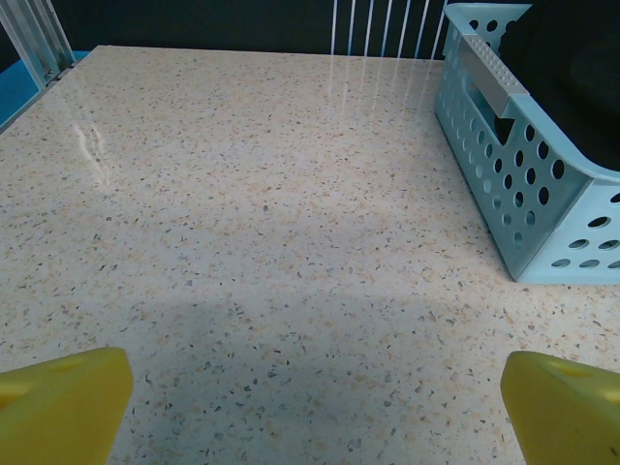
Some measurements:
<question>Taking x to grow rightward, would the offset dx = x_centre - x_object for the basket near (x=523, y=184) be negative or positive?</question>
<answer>negative</answer>
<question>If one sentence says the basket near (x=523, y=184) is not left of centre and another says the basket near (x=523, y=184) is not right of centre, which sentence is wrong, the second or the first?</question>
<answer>the second</answer>
